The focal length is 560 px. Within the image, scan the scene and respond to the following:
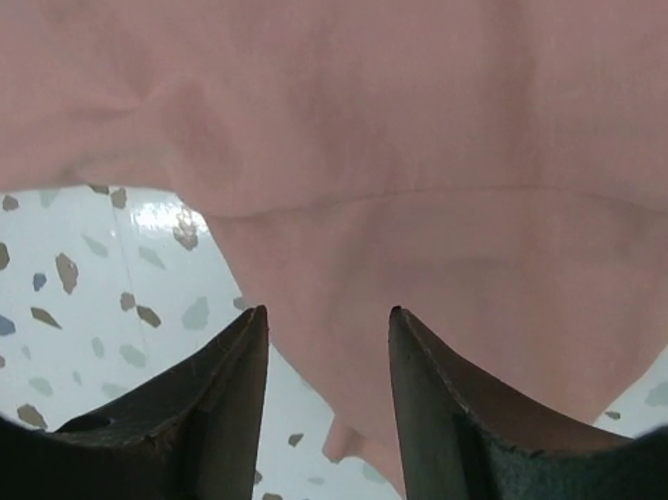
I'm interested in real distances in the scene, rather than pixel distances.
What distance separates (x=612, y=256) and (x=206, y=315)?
17.3cm

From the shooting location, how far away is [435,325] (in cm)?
23.0

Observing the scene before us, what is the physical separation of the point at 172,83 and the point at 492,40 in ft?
0.41

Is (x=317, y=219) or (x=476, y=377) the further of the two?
(x=317, y=219)

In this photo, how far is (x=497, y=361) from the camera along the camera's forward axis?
0.751ft

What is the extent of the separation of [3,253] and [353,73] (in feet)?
0.65

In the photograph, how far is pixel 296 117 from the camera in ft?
0.70

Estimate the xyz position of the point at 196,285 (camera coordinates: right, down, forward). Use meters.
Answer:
(-0.063, 0.016, 0.252)

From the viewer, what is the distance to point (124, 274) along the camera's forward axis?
0.851 ft

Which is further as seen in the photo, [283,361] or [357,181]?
[283,361]

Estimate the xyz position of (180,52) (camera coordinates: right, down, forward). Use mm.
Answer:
(-60, -77, 217)

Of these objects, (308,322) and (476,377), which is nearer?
(476,377)

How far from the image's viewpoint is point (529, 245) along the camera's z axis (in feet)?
0.69

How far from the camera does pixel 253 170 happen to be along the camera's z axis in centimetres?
22.6

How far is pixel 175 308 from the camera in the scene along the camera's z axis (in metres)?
0.26

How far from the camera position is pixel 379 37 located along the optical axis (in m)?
0.20

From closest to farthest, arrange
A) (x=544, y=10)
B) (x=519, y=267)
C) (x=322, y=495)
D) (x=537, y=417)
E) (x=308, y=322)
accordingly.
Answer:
(x=537, y=417) < (x=544, y=10) < (x=519, y=267) < (x=308, y=322) < (x=322, y=495)

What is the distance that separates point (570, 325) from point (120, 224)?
197 mm

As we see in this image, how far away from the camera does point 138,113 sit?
0.23 meters

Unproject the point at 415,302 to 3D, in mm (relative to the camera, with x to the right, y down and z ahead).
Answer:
(34, 22, 229)

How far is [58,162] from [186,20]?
0.09 m

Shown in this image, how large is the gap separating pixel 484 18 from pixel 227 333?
0.14 m

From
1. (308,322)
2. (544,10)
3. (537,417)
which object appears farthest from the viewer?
(308,322)
